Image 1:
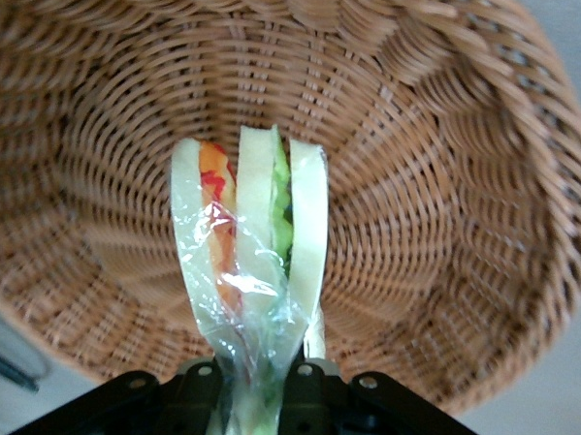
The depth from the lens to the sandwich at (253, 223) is 12.9 cm.
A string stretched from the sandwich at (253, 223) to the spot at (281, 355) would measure 4.5 cm.
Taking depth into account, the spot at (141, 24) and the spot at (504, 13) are 13.0 cm apart.
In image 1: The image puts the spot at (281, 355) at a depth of 12.4 cm.
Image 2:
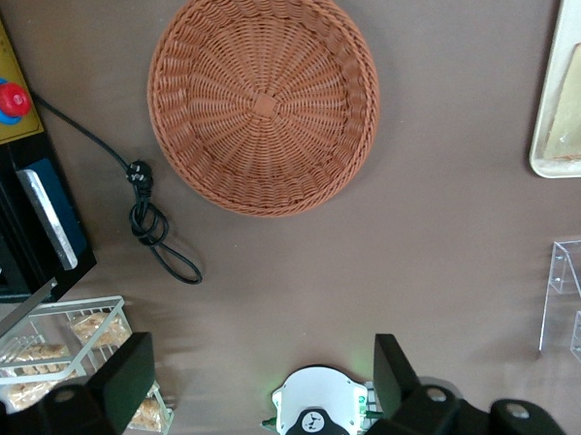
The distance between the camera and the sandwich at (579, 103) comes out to 46.1 cm.
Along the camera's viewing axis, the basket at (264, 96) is 50.3 cm out.
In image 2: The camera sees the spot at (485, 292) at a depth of 62.0 cm.
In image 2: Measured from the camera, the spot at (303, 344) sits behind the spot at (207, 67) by 20.3 cm.
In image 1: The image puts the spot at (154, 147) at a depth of 18.3 cm.
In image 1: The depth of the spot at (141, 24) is 15.1 cm.
